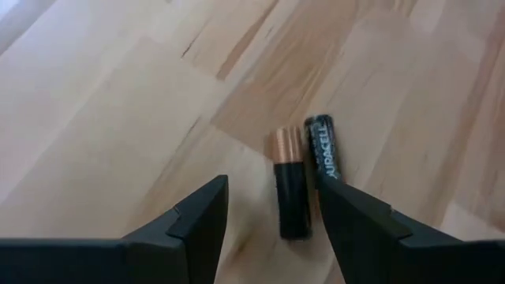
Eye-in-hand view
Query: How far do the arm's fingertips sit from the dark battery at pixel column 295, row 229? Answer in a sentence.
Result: Measured at the fingertips, my distance to the dark battery at pixel column 295, row 229 is 1.9 cm.
